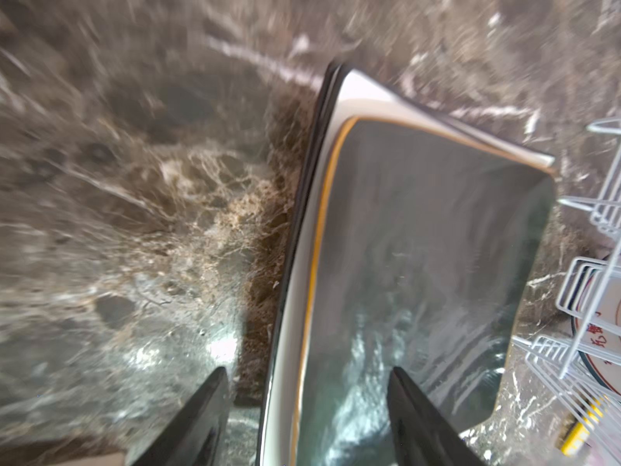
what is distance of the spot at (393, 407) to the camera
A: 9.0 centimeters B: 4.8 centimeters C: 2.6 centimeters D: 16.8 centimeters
A: 9.0 centimeters
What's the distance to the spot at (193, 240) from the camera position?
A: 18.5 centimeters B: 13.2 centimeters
B: 13.2 centimeters
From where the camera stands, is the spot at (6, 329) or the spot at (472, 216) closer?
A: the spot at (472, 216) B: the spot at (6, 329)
B: the spot at (6, 329)
